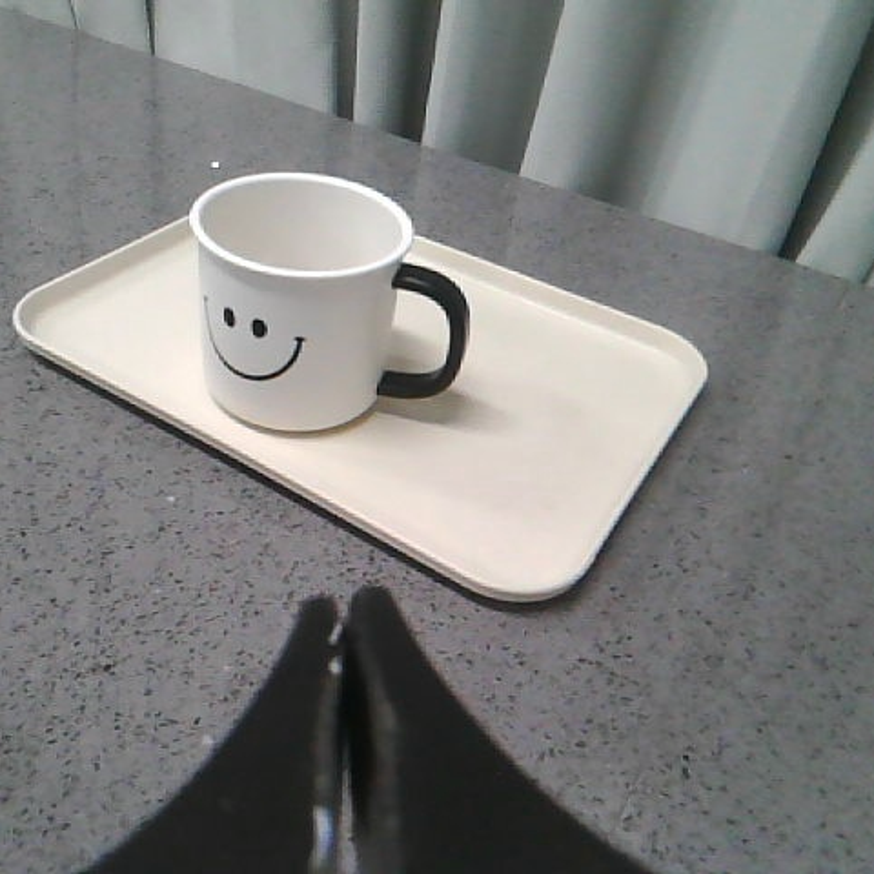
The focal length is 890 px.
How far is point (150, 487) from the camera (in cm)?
37.6
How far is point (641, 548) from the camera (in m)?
0.37
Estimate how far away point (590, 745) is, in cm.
29.8
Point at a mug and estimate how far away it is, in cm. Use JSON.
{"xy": [301, 250], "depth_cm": 43.0}
